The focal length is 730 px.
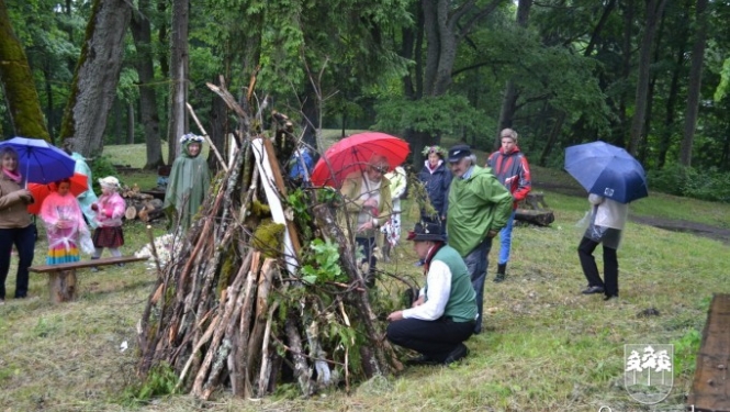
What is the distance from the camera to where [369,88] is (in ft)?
58.8

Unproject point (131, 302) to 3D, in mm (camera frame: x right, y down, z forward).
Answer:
(-2643, 1092, 8281)

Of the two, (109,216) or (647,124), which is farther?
(647,124)

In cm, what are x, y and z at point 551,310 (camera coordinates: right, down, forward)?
(201, 112, 789)

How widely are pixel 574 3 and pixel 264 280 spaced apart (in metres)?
28.4

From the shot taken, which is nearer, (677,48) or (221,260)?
(221,260)

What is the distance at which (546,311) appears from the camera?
7.84 m

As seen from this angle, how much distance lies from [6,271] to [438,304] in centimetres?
573

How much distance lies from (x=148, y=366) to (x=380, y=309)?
1951mm

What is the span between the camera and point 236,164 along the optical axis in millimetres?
6023

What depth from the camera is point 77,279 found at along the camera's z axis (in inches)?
374

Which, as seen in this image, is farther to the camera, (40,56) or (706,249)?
(40,56)

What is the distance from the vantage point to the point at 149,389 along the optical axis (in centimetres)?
529

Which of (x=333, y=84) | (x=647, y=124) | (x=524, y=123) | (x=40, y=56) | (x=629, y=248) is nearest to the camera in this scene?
(x=629, y=248)

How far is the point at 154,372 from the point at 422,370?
6.79 feet

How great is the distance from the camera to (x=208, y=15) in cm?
1850

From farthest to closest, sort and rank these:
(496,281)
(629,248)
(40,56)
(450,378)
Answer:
(40,56) → (629,248) → (496,281) → (450,378)

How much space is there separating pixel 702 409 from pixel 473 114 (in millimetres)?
18026

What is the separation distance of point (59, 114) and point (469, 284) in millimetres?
44277

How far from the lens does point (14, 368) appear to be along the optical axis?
625cm

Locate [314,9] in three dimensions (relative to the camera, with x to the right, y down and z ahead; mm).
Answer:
(-1082, -4210, 15695)

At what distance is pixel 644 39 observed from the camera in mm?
27453

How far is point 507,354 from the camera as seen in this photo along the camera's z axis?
18.8 feet
